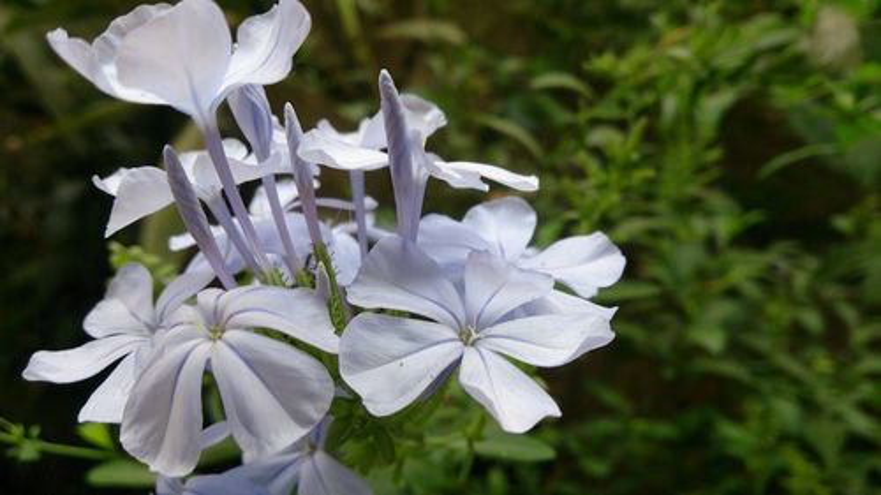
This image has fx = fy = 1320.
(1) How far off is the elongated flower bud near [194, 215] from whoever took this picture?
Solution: Roughly 16.8 centimeters
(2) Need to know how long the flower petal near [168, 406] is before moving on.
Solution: Roughly 1.7 centimeters
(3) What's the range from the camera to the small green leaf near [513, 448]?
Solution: Roughly 21.6 centimeters
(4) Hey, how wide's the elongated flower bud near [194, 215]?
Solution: Roughly 0.3 centimeters
